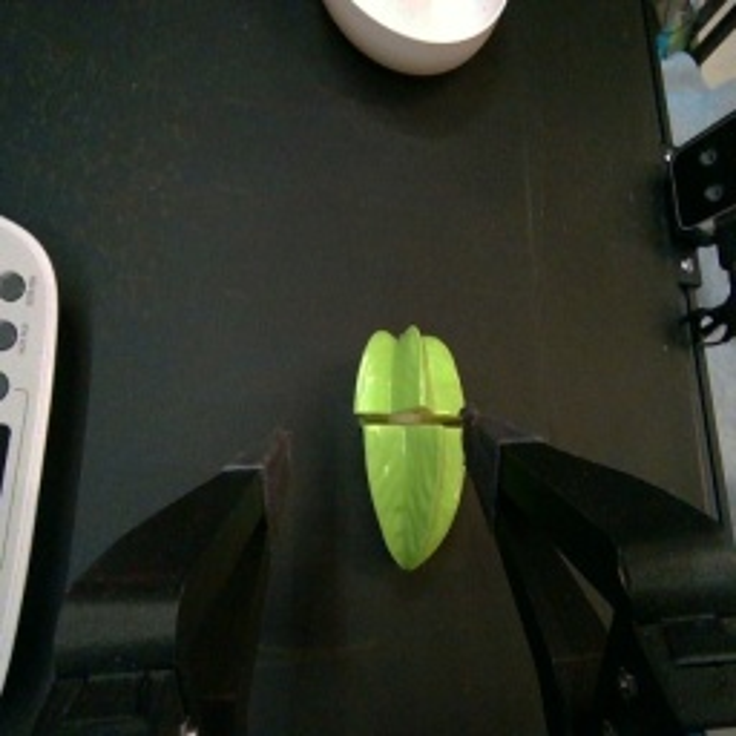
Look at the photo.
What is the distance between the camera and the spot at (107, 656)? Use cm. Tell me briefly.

Roughly 6.8 centimetres.

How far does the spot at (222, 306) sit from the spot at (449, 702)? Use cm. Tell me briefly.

roughly 17.4 centimetres

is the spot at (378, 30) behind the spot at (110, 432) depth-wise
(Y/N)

Y

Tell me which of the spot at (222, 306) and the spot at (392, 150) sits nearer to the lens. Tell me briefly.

Going with the spot at (222, 306).

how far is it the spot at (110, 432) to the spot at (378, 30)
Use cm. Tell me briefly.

roughly 19.6 centimetres

